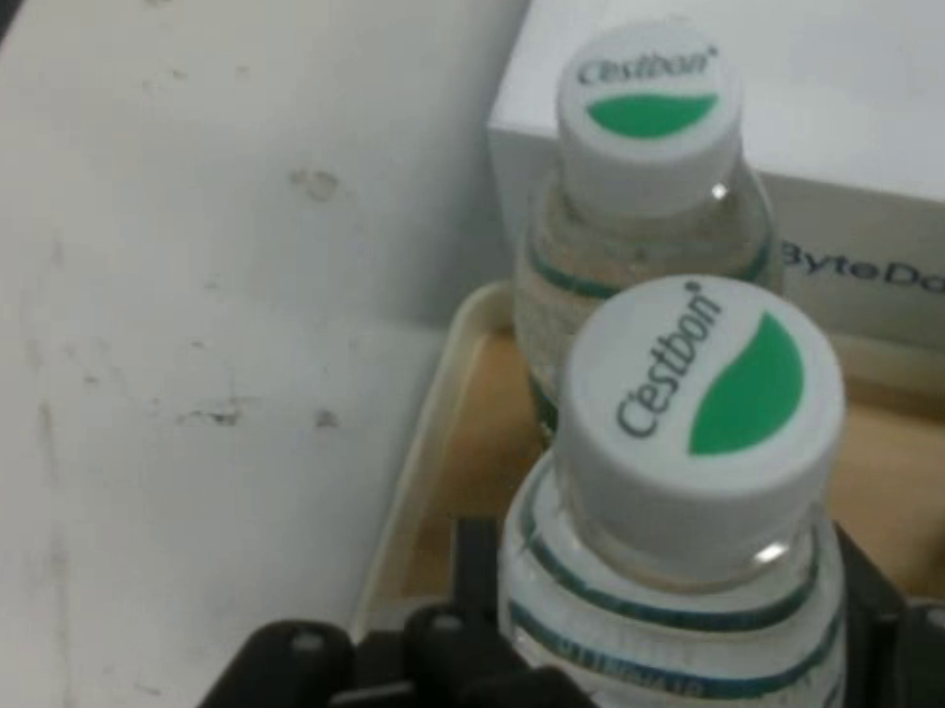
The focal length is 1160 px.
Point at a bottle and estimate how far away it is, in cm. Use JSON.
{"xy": [653, 193], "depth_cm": 19.8}
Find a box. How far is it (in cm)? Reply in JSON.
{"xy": [893, 39], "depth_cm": 41.6}
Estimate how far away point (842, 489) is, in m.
0.352
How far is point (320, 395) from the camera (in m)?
0.392
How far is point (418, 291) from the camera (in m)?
0.404
